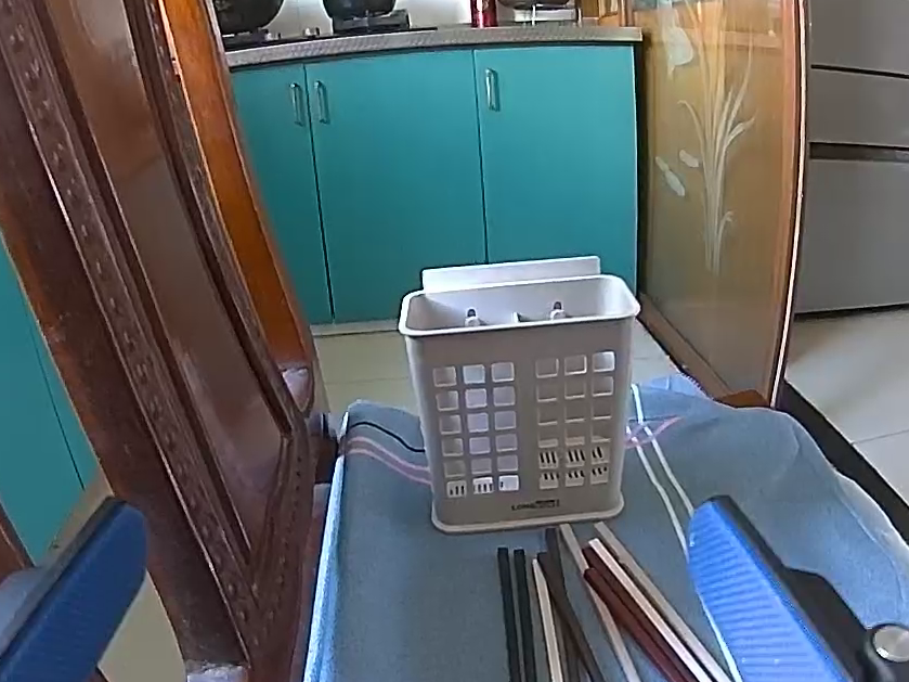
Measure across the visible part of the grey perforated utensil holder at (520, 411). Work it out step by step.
Real span ~ 14.4 cm
Edge pixels: (417, 403), (631, 389)
Span in pixels = sqrt((631 - 417)**2 + (403 - 389)**2) = 214 px
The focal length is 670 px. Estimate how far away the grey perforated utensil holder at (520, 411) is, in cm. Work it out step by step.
Distance from the camera = focal length * real span / span in pixels = 670 * 14.4 / 214 = 45.1 cm
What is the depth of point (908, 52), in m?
1.444
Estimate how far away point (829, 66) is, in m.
1.472
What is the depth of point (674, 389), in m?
0.573
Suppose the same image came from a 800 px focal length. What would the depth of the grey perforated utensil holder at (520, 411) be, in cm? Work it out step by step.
Distance from the camera = focal length * real span / span in pixels = 800 * 14.4 / 214 = 53.8 cm
